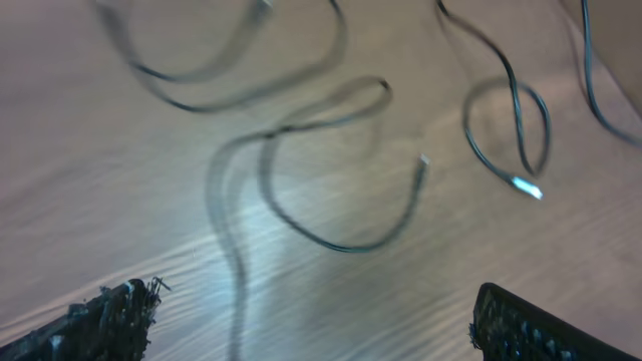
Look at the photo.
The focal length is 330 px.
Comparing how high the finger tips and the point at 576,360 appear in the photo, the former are higher.
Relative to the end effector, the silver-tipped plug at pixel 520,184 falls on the right.
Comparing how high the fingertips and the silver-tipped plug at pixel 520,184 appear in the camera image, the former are lower.
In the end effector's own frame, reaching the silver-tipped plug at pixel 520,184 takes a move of 21.5 cm right, 7.8 cm down and 24.3 cm forward.
